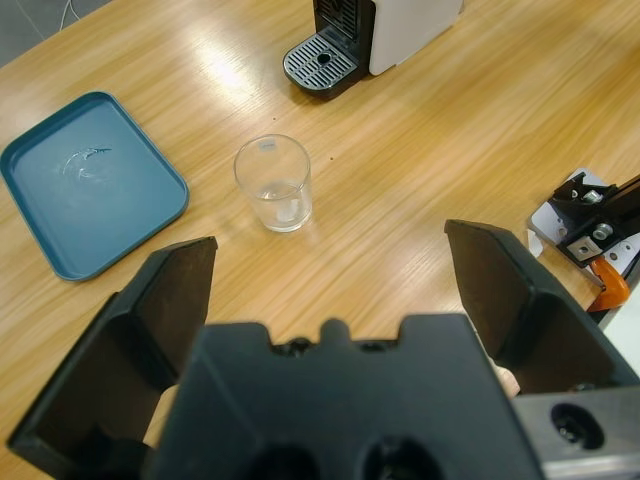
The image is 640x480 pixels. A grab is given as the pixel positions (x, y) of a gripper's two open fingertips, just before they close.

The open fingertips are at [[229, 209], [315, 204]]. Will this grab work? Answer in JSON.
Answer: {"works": false, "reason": "slips"}

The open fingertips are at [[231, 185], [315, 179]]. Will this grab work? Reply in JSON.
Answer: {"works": true}

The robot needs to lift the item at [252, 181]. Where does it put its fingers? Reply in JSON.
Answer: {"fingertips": [[231, 178], [315, 177]]}

